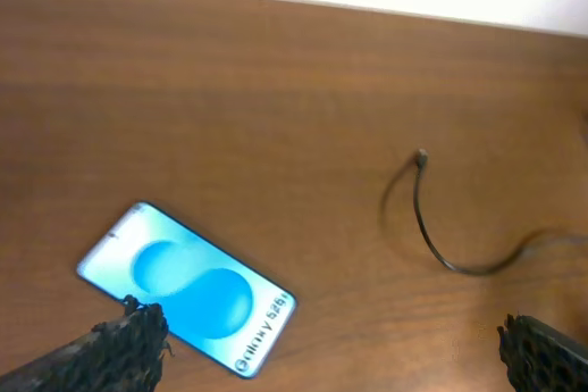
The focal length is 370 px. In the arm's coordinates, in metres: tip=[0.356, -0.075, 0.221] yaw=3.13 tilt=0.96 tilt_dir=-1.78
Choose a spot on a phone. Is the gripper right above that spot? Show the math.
Phone: at (152, 263)
Going straight down, the gripper lands at: (260, 372)
Offset right in the image ≈ -0.094 m
Offset up in the image ≈ 0.077 m
Image right, in the arm's axes = (cos(yaw), sin(yaw)) = (cos(3.13), sin(3.13)) = (-1.000, 0.012)
Image up, in the arm's axes = (-sin(yaw), cos(yaw)) = (-0.012, -1.000)
Move = offset right × image right + offset up × image up = -0.094 × (-1.000, 0.012) + 0.077 × (-0.012, -1.000) = (0.093, -0.078) m
Target = tip + move = (0.356, -0.075) + (0.093, -0.078) = (0.449, -0.153) m
Distance to move = √(0.093² + (-0.078)²) = 0.121 m
Lined up (within 0.02 m)? 0.121 ≥ 0.02, so no
